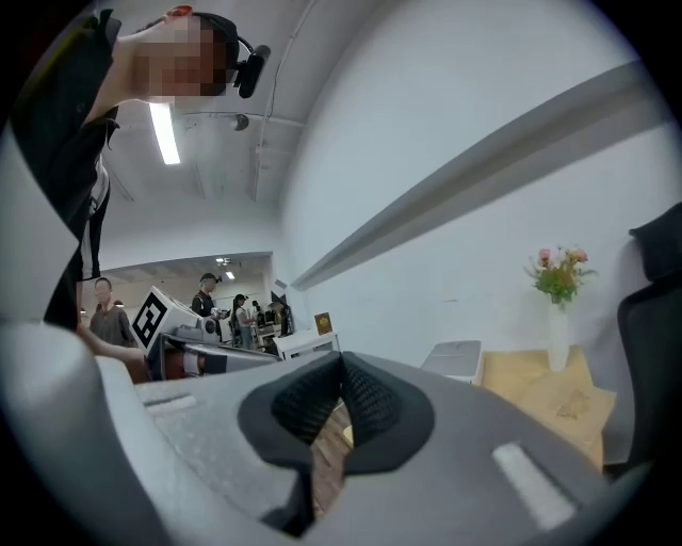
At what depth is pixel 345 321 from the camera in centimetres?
155.9

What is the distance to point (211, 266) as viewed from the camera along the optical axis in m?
3.927

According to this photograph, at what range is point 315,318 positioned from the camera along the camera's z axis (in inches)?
72.29

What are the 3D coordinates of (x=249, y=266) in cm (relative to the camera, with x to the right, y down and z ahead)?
(-279.6, -12.6, 453.1)

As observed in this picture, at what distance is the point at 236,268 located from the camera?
4.343 metres

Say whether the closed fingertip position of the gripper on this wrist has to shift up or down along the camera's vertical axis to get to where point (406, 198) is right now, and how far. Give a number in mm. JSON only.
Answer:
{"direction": "up", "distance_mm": 405}

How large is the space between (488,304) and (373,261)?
0.756 meters

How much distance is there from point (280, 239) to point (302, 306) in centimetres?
131.4

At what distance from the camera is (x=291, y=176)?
6.996 feet

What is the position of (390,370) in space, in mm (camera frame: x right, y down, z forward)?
(27, 55, 78)

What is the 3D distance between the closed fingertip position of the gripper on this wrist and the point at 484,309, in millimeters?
775

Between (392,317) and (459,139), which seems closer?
(459,139)

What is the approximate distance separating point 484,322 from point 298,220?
79.80 inches

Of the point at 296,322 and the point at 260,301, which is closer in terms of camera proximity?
the point at 296,322

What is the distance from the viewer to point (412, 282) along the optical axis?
87.3 cm

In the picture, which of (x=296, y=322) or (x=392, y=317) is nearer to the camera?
(x=392, y=317)

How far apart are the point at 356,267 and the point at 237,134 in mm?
2312

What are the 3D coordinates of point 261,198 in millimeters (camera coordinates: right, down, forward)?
(-1552, -1391, 2797)

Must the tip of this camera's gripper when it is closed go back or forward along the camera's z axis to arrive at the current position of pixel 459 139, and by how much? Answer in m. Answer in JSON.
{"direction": "forward", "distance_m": 0.307}

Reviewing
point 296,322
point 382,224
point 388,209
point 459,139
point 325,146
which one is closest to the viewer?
point 459,139

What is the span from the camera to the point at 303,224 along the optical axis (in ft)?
6.026

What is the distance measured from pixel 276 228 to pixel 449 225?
114.08 inches

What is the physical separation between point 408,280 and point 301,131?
2.217m

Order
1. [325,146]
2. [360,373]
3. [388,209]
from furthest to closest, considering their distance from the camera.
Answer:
1. [325,146]
2. [388,209]
3. [360,373]

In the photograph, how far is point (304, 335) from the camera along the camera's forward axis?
79.19 inches

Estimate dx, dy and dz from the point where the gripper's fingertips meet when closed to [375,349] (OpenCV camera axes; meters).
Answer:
(0.283, 0.583, 1.093)

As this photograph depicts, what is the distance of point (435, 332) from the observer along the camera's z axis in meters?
0.761
